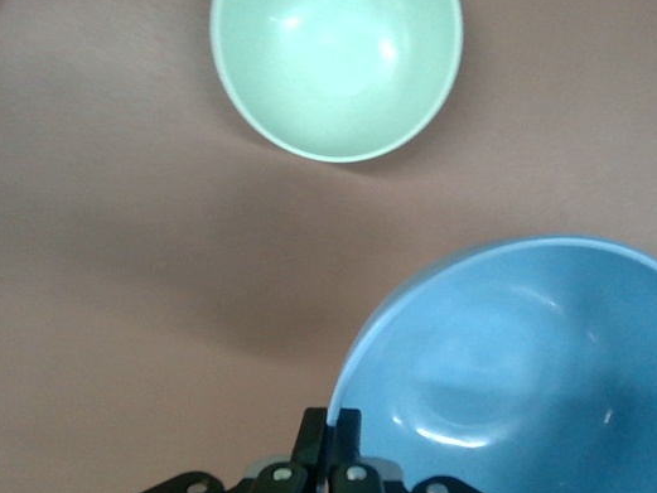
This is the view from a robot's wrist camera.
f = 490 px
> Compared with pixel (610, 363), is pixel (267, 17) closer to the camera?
nope
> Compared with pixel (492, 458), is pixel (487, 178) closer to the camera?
nope
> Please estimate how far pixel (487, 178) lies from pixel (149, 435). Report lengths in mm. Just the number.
318
